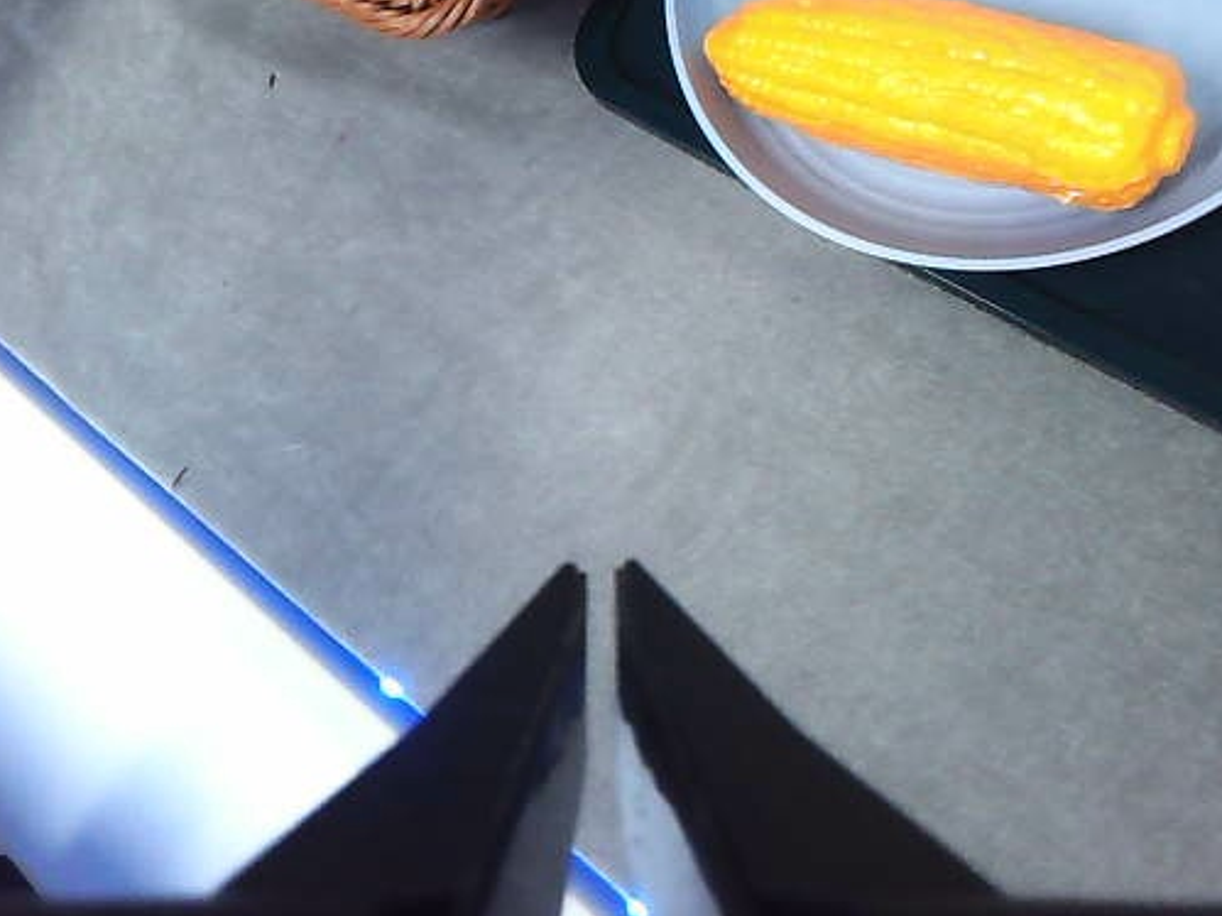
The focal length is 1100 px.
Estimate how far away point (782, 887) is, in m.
0.065
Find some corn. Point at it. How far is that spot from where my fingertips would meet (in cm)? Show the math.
Where the fingertips would meet: pixel (603, 594), depth ≈ 12.3 cm
Corn: pixel (948, 86), depth ≈ 29.5 cm
Forward = object depth - fingertip depth = 29.5 - 12.3 = 17.2 cm
Right of the fingertips ≈ 9.3 cm
Down from the fingertips ≈ -9.4 cm
Total distance = √(forward² + right² + down²) = √(17.2² + 9.3² + (-9.4)²) = 21.7 cm
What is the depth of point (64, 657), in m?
0.404
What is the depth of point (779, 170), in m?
0.336
